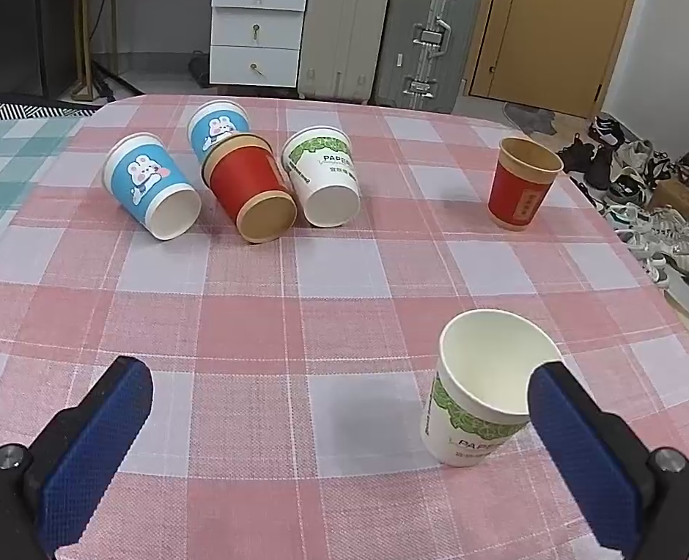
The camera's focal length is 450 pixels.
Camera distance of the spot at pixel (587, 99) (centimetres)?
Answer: 268.3 cm.
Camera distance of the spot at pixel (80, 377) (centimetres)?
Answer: 27.5 cm.
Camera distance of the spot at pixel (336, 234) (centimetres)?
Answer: 43.8 cm.
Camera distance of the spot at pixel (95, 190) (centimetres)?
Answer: 43.1 cm.
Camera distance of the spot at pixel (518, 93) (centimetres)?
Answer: 257.2 cm.
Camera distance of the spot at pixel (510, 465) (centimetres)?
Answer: 27.7 cm.
